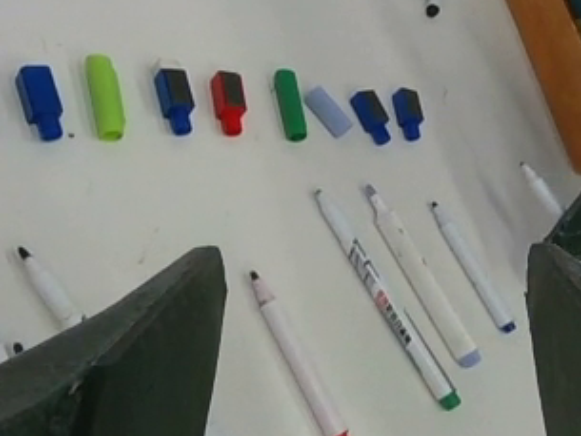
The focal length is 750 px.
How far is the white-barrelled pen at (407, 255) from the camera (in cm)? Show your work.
Actual size ~ 11.2 cm
Edge pixels: (366, 185), (473, 365)
Apparent size = sqrt((473 - 366)**2 + (365 - 185)**2) = 209 px
Distance = focal length * actual size / apparent size = 750 * 11.2 / 209 = 40.2 cm
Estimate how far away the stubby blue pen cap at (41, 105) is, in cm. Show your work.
Actual size ~ 3.5 cm
Edge pixels: (30, 64), (51, 140)
Apparent size = sqrt((51 - 30)**2 + (140 - 64)**2) = 79 px
Distance = focal length * actual size / apparent size = 750 * 3.5 / 79 = 33.2 cm
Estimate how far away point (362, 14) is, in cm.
50.0
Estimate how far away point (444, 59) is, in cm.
53.0
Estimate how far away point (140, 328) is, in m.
0.100
